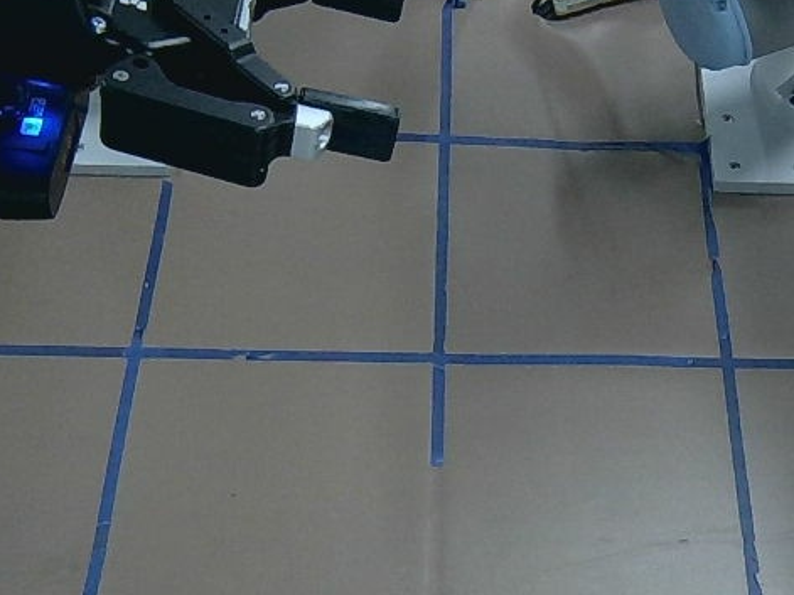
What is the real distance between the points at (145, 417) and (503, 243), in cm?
33.7
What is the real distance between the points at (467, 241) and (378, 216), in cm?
8.3
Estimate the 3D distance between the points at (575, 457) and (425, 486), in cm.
12.1
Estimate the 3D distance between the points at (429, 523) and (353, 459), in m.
0.08
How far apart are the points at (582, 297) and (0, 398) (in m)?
0.48
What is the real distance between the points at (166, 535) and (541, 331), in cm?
34.5
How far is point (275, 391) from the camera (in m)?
0.95
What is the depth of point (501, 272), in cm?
101.7
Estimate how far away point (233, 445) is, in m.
0.92
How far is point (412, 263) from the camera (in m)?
1.02
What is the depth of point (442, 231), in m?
1.03
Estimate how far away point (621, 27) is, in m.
1.16
